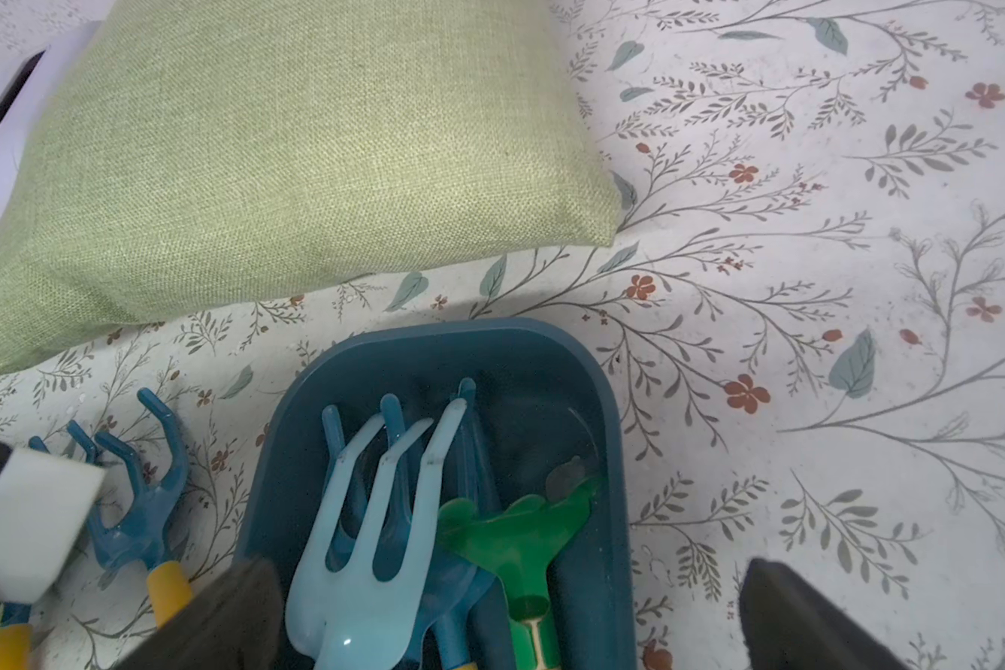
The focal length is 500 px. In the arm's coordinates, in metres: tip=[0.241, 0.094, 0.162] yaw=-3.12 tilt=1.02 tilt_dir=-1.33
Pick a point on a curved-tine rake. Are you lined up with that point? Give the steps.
Curved-tine rake: pixel (137, 527)
Going straight down, the gripper lands at: (625, 610)
Offset right in the image ≈ -0.287 m
Offset up in the image ≈ 0.038 m
Image right, in the arm's axes = (cos(yaw), sin(yaw)) = (cos(-3.12), sin(-3.12)) = (-1.000, -0.022)
Image up, in the arm's axes = (-sin(yaw), cos(yaw)) = (0.022, -1.000)
Move = offset right × image right + offset up × image up = -0.287 × (-1.000, -0.022) + 0.038 × (0.022, -1.000) = (0.288, -0.032) m
Target = tip + move = (0.241, 0.094) + (0.288, -0.032) = (0.529, 0.062) m
Length of the move = √(0.288² + (-0.032)²) = 0.290 m
Lined up (within 0.02 m)? 0.290 ≥ 0.02, so no
